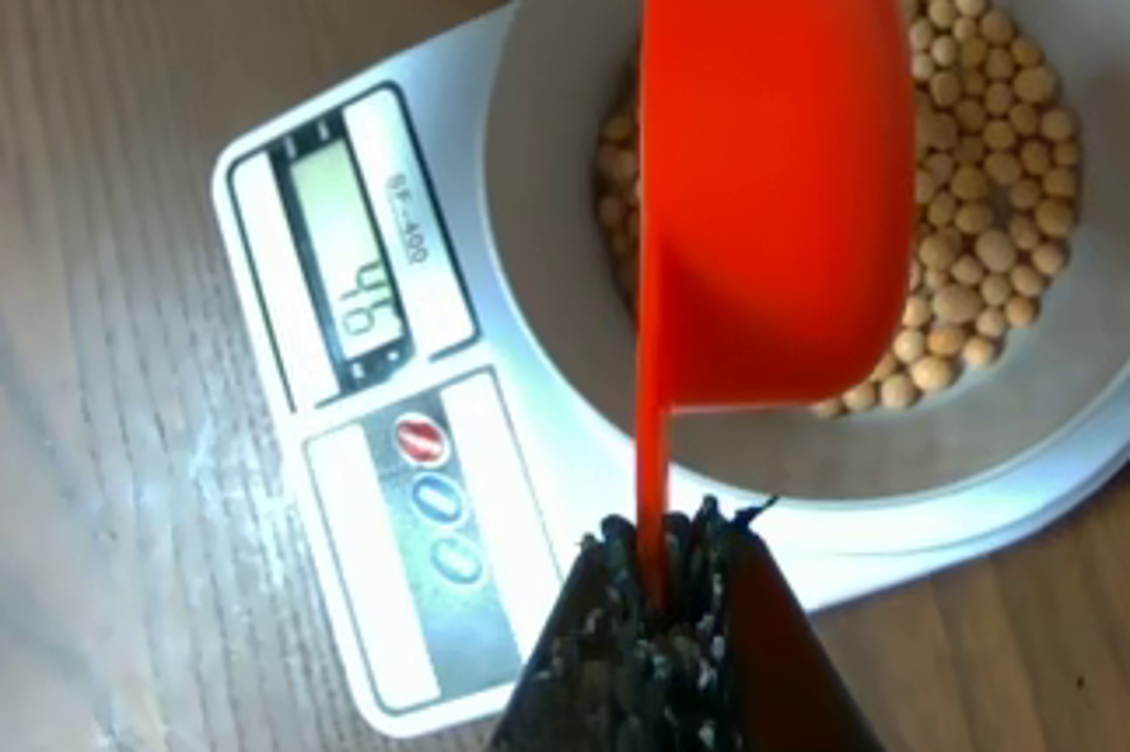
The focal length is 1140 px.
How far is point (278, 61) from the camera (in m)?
0.308
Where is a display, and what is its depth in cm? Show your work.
Position in the image: (344, 236)
Edges: (315, 151), (374, 349)
Apparent span = sqrt((374 - 315)^2 + (349 - 151)^2) = 207 px
True span: about 5.1 cm
Depth = focal length * true span / apparent span = 1140 * 5.1 / 207 = 28.1 cm
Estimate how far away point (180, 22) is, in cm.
31.7
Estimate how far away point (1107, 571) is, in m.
0.243
